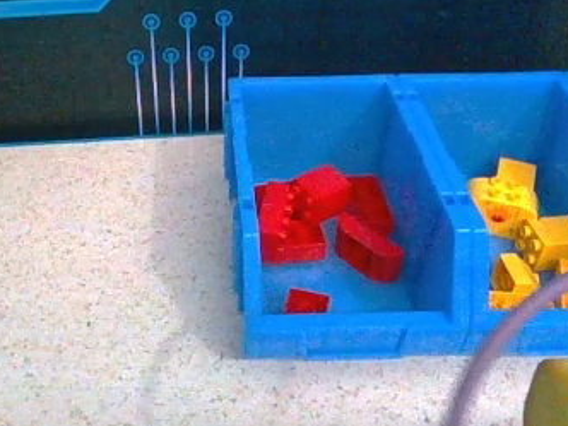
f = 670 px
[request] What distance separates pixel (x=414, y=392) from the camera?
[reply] Approx. 506 mm.
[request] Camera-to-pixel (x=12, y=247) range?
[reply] Approx. 574 mm.
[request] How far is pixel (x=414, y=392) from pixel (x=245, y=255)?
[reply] Approx. 162 mm.
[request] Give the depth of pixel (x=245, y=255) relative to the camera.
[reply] Approx. 453 mm.
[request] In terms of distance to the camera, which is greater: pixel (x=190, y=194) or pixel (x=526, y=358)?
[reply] Pixel (x=190, y=194).
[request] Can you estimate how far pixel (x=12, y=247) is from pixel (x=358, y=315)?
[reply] Approx. 309 mm.
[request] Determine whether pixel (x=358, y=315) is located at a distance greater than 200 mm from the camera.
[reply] Yes.
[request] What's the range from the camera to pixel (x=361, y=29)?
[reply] Approx. 700 mm.
